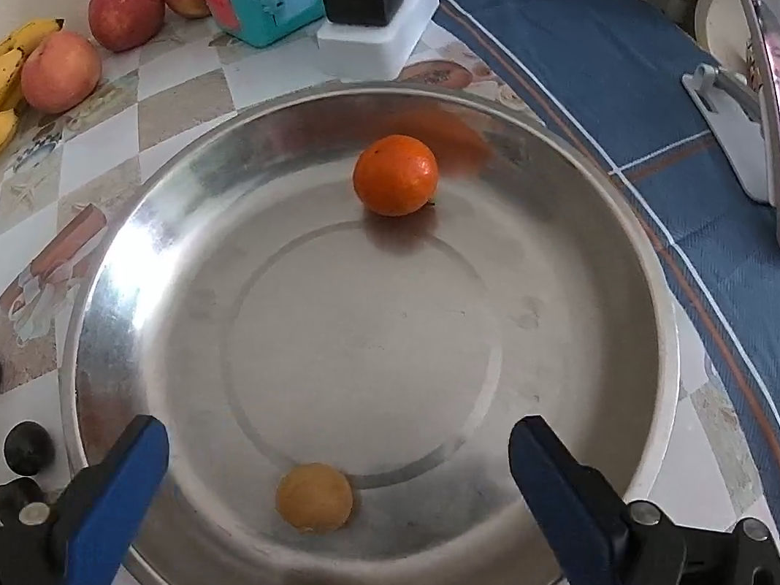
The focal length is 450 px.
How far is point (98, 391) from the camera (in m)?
0.161
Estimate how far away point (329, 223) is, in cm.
20.3
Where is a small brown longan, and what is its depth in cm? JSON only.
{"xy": [315, 495], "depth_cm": 13.7}
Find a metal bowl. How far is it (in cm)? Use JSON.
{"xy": [286, 326], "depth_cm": 18.5}
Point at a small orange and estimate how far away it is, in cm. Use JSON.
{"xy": [396, 171], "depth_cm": 17.4}
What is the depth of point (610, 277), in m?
0.147
